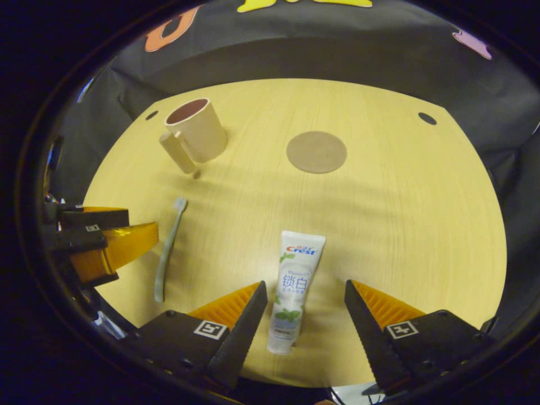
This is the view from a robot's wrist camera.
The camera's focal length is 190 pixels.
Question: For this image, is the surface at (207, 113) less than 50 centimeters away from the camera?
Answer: yes

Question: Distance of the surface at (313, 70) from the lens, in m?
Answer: Around 0.344 meters.

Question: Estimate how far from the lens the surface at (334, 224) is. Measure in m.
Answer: 0.187 meters.

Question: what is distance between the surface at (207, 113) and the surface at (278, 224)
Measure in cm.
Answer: I'd say 19.2 centimeters.

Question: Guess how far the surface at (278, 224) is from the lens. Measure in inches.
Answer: Roughly 7.9 inches from the viewpoint.

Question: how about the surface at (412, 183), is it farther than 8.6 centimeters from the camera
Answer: yes

